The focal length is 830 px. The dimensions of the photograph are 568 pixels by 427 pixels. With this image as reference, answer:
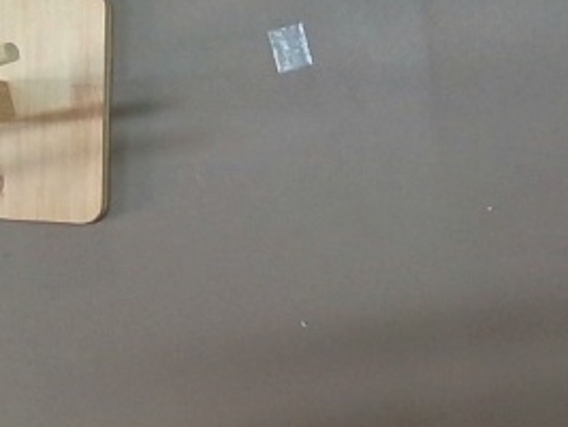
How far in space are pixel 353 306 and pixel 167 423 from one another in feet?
0.523

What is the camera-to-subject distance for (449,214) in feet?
1.853

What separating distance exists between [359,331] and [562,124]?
0.656 ft

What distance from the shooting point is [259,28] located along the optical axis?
575 mm

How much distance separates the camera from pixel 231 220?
1.922 ft

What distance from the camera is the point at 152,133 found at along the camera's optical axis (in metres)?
0.590

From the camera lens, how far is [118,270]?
23.59 inches

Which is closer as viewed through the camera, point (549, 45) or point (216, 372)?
point (549, 45)

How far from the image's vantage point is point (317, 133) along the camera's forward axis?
0.574 m

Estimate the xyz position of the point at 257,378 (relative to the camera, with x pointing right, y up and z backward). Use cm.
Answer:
(-1.8, -11.8, -59.0)

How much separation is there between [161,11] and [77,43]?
6.1cm

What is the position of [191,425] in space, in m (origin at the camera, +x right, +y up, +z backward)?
(-0.066, -0.153, -0.599)

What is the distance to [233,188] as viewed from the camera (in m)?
0.584

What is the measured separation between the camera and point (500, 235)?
56.1 centimetres

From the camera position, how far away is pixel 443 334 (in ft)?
1.870

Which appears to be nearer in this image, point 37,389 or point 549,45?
point 549,45

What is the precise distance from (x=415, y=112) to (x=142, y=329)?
0.246 metres

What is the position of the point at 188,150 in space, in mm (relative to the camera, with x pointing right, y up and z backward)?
(-65, 44, -587)

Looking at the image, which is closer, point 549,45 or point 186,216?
point 549,45

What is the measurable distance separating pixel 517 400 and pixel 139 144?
0.320 metres

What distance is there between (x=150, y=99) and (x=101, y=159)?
0.054 metres
